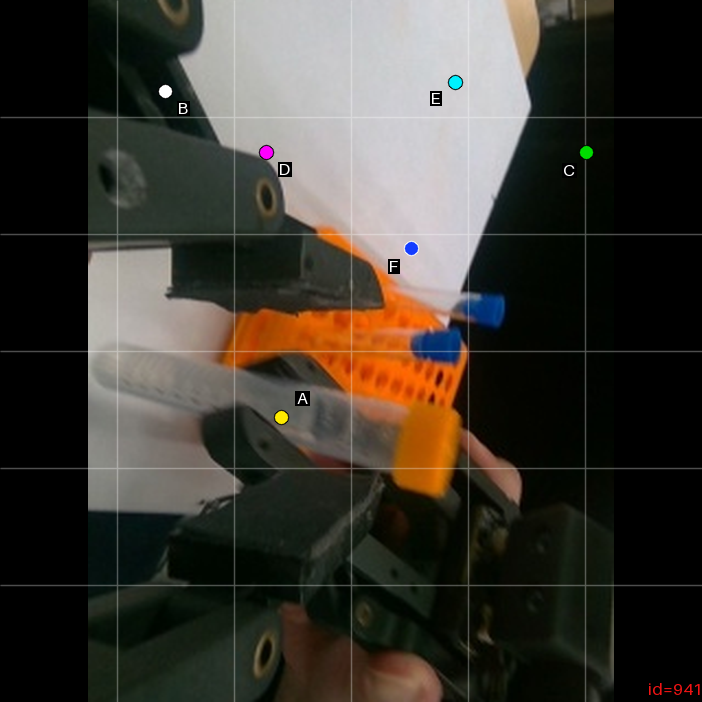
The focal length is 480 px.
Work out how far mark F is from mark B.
36.1 centimeters

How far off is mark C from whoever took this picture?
121.2 centimeters

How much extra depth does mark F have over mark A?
28.7 centimeters

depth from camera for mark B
6.3 centimeters

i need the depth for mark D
26.2 centimeters

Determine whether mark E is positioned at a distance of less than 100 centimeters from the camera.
yes

